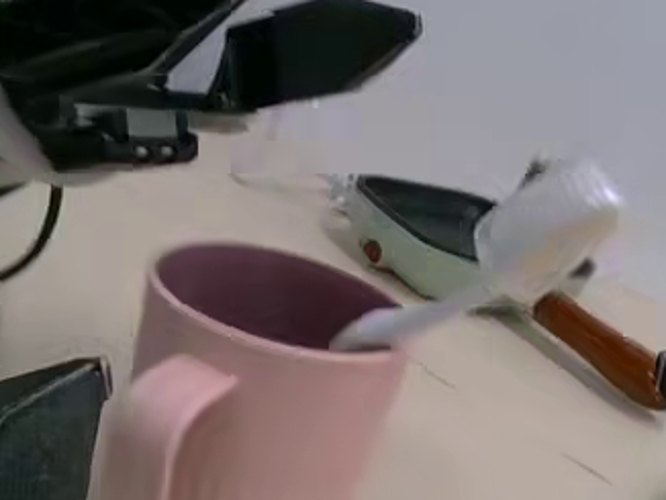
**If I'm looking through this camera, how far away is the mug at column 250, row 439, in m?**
0.201m

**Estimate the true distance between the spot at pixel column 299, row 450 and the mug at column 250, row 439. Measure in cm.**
1.3cm

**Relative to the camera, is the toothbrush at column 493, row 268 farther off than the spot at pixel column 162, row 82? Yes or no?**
no

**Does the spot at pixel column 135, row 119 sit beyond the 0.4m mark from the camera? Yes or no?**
no

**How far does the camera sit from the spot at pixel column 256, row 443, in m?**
0.201m

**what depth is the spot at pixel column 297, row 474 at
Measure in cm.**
20.6cm

